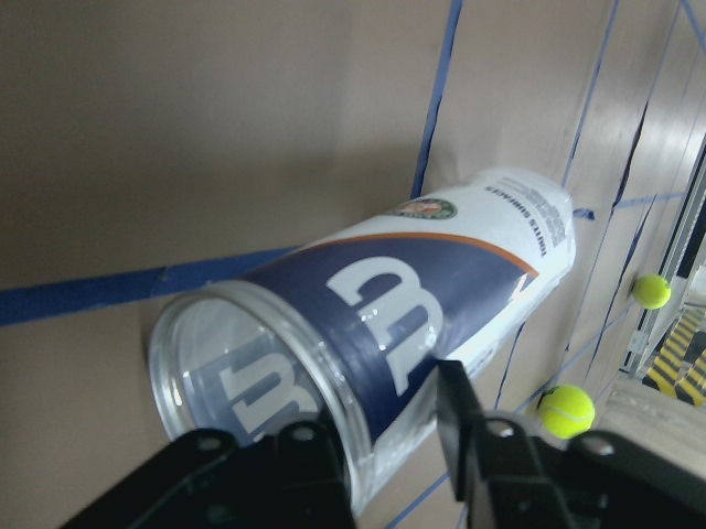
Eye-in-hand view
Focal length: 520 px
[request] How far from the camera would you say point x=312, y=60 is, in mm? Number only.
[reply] 182
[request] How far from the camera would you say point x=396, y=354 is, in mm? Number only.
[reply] 142
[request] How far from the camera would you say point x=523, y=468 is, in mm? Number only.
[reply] 96
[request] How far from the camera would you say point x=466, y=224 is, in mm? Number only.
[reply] 192
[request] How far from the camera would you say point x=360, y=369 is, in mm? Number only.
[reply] 131
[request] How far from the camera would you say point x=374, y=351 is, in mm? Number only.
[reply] 137
